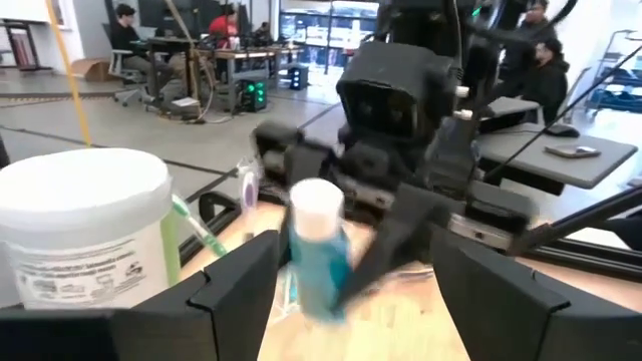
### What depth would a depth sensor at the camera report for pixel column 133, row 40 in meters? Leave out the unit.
4.14

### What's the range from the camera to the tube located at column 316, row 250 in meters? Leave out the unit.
0.15

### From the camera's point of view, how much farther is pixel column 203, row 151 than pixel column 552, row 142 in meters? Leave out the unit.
2.18

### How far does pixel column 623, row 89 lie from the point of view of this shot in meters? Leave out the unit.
4.35

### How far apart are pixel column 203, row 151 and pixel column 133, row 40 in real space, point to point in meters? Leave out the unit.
2.20

